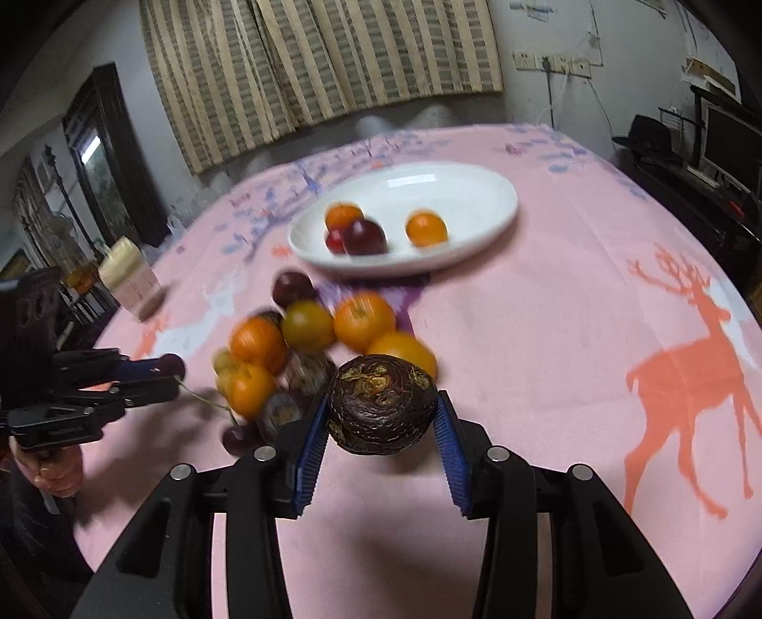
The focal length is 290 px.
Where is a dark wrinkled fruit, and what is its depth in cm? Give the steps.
Location: (382, 405)
Opposite edges: (327, 402), (437, 408)
Apparent size = √((437 − 327)² + (408 − 402)²) = 110 px
Real size ≈ 4.2 cm
Distance = focal length × real size ÷ apparent size = 290 × 4.2 ÷ 110 = 11.1 cm
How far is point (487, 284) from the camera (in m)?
0.221
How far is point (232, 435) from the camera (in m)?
0.153
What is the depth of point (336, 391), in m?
0.111
